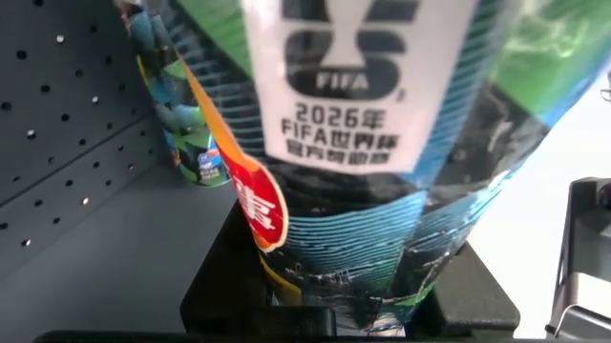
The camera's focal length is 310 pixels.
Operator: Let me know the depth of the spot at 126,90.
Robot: 26.7 cm
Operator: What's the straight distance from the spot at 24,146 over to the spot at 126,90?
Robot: 8.4 cm
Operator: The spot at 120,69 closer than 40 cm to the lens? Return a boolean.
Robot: true
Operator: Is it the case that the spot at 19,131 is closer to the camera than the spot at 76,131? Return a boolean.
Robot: true
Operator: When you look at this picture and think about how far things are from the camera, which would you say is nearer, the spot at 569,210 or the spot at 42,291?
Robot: the spot at 42,291
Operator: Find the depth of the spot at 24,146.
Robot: 21.8 cm
